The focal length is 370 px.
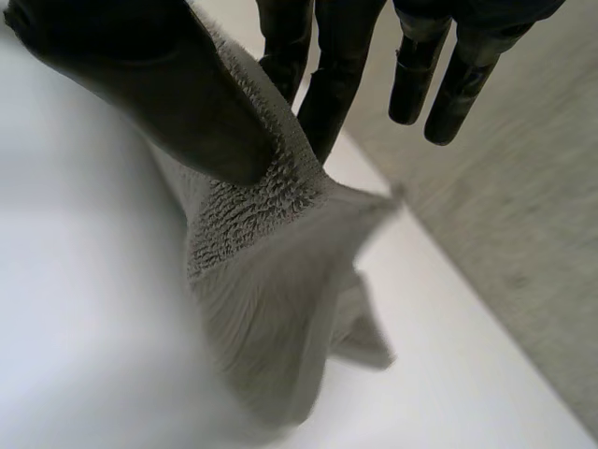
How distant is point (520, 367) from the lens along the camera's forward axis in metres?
0.568

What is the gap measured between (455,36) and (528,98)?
0.622ft

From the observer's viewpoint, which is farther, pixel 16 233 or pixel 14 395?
pixel 16 233

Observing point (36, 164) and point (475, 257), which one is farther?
point (475, 257)

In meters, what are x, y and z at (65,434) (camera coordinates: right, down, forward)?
(-0.129, 0.120, 0.205)

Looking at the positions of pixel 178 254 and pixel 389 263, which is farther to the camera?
pixel 389 263

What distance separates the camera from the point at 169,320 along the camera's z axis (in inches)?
10.90

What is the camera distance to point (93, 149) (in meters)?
0.346

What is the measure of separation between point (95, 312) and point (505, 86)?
69.4 centimetres

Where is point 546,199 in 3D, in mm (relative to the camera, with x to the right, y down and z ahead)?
(403, -35, 588)

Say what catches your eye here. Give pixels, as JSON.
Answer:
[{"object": "towel", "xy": [271, 281]}]

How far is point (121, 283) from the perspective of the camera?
0.275 meters

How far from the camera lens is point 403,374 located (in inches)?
16.01

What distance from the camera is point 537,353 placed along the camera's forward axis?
592 millimetres

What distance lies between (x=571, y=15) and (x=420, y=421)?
24.98 inches

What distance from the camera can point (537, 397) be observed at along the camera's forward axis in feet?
1.762

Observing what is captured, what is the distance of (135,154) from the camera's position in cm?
36.7

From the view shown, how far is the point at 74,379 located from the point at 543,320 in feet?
2.132
